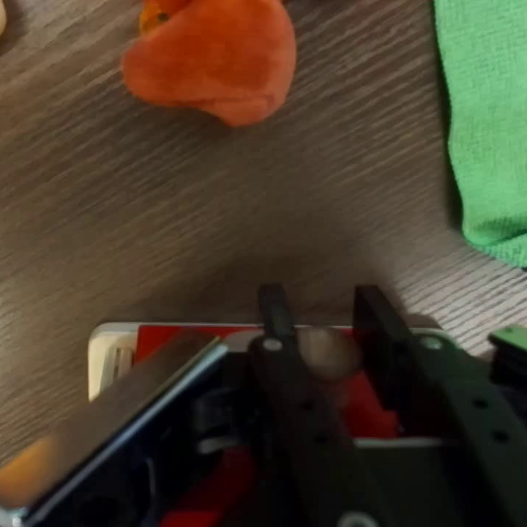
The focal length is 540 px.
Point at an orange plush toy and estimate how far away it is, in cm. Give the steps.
Location: (208, 61)
Endpoints: (124, 63), (295, 63)
Size in pixels = 295 - 124 = 171 px
Actual size ≈ 4.6 cm
Depth = focal length × actual size / size in pixels = 540 × 4.6 / 171 = 14.5 cm
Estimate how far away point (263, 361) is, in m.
0.119
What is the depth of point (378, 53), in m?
0.182
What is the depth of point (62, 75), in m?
0.178
